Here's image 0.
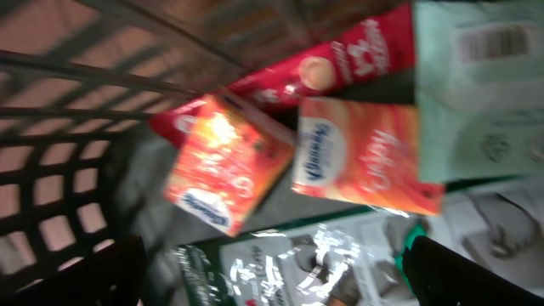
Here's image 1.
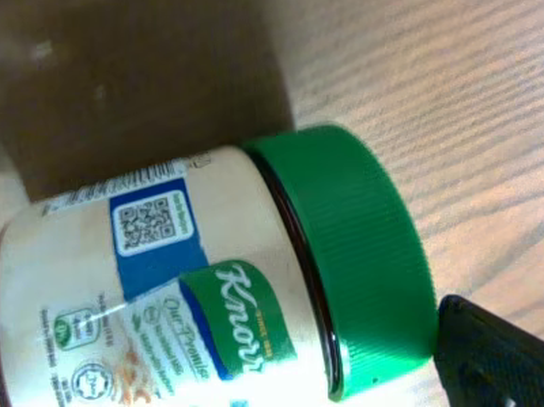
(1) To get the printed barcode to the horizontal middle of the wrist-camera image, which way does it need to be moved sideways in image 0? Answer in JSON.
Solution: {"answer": "left"}
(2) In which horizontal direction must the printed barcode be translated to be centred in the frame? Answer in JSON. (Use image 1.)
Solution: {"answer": "right"}
